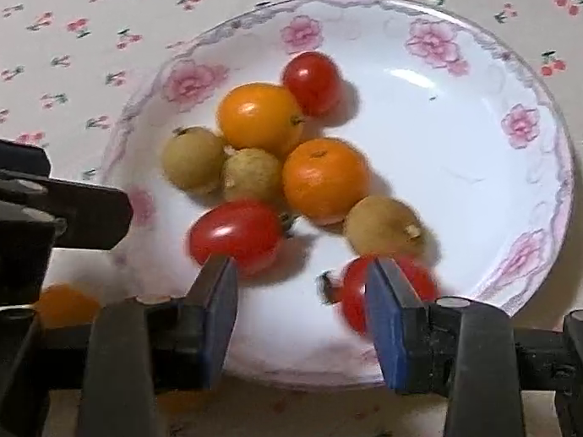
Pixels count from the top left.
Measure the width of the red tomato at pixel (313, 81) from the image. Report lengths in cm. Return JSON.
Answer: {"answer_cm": 2.3}
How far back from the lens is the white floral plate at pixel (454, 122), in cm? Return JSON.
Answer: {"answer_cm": 27.3}
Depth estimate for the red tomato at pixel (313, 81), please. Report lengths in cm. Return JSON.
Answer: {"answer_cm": 27.2}
